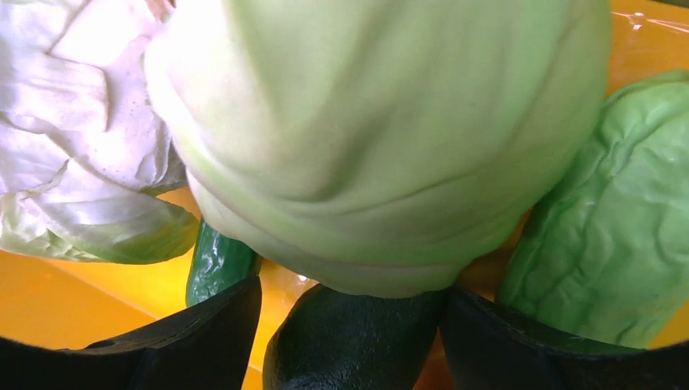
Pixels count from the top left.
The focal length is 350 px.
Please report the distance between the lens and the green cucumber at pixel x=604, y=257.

0.094 meters

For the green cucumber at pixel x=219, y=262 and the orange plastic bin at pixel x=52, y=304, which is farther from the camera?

the orange plastic bin

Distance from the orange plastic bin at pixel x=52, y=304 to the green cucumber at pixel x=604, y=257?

0.285 meters

